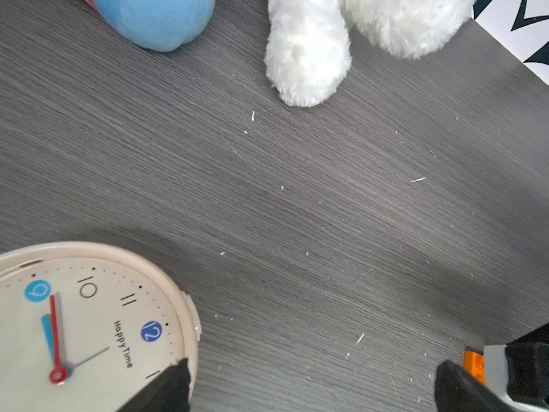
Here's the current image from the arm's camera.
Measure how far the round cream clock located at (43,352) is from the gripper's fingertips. Looks like 5.5 in.
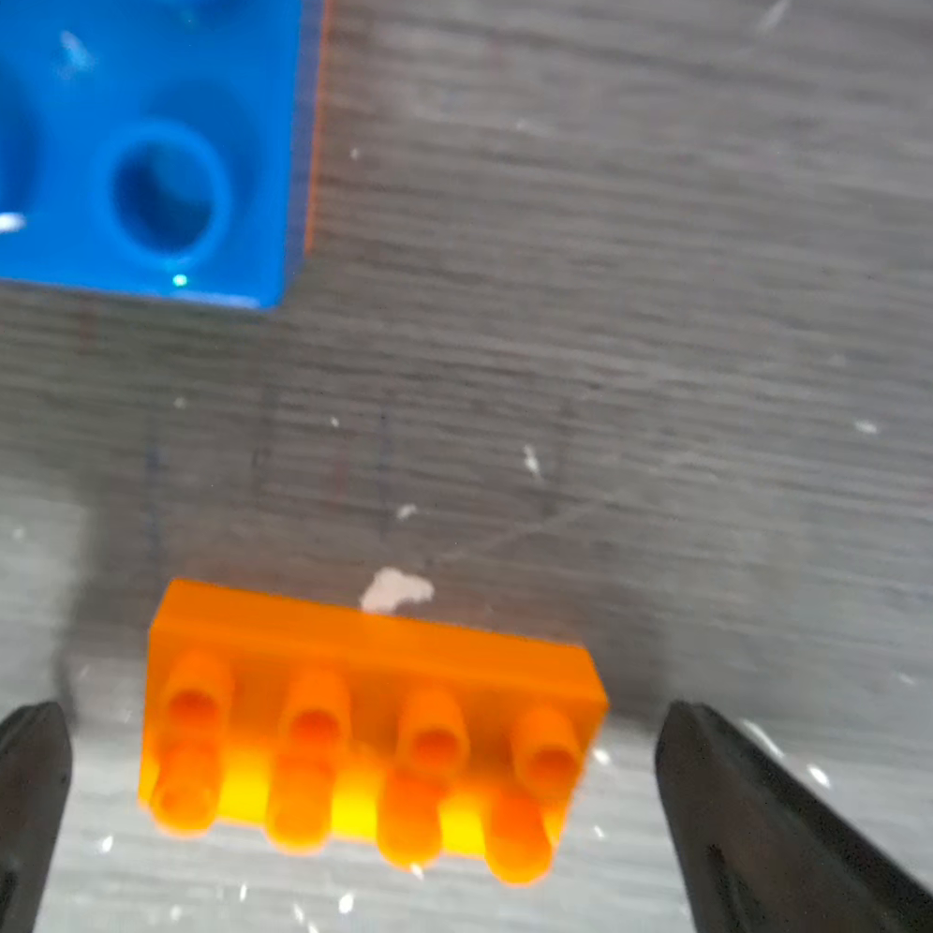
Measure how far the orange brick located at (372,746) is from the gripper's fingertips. Looks like 0.4 in.
